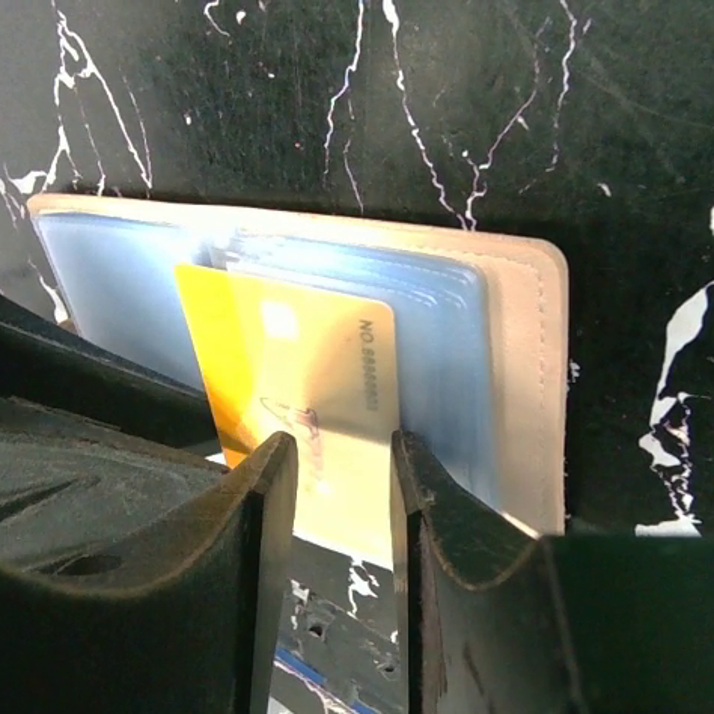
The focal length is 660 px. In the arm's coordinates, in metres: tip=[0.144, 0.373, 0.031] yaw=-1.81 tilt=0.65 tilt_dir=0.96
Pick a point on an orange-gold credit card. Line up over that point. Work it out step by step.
Orange-gold credit card: pixel (294, 342)
Going straight down, the gripper lands at: (356, 428)
Error right in the picture ≈ -0.016 m
Error up in the picture ≈ 0.019 m
Picture right, in the arm's axes = (cos(yaw), sin(yaw)) = (cos(-1.81), sin(-1.81)) = (-0.237, -0.972)
Picture up, in the arm's axes = (-sin(yaw), cos(yaw)) = (0.972, -0.237)
Move = error right · picture right + error up · picture up = -0.016 · (-0.237, -0.972) + 0.019 · (0.972, -0.237) = (0.022, 0.011) m
New position = tip + move = (0.144, 0.373) + (0.022, 0.011) = (0.166, 0.384) m
Distance to move = √(0.022² + 0.011²) = 0.025 m
Lined up before the move (within 0.02 m)? 0.025 ≥ 0.02, so no
